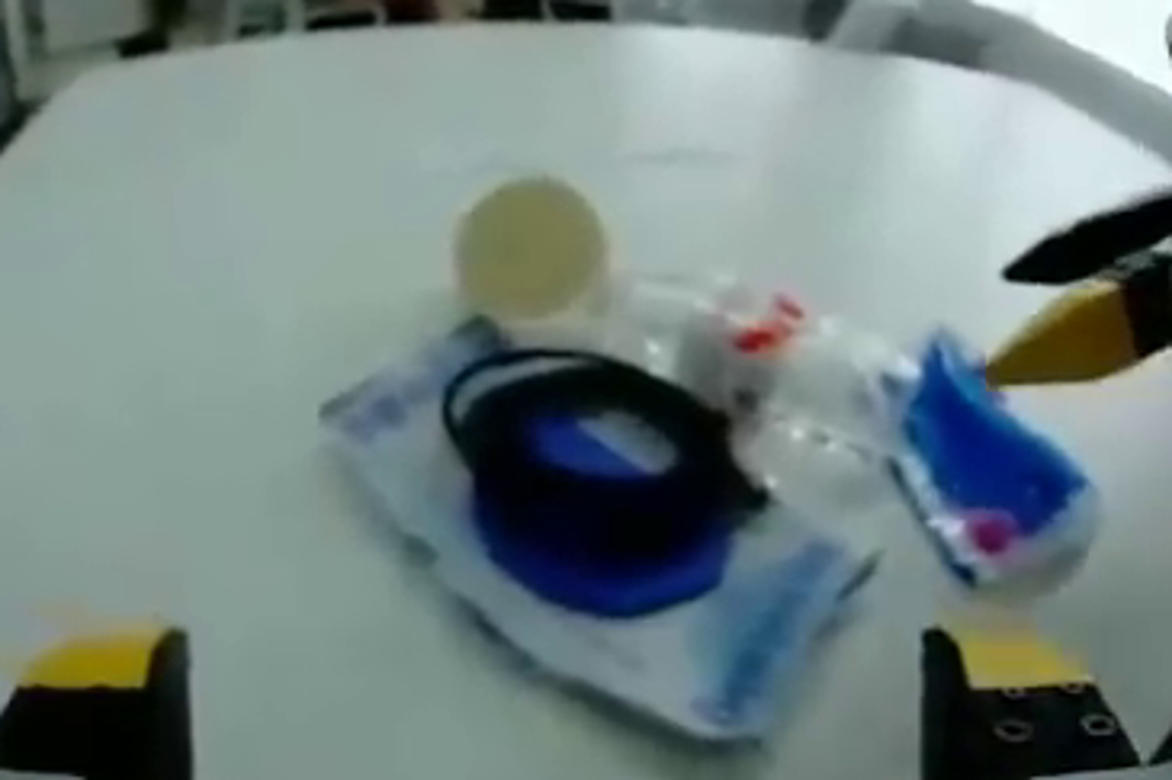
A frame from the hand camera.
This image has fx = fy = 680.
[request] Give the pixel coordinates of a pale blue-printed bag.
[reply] (605, 576)
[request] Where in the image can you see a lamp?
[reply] not in this picture
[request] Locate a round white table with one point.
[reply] (139, 367)
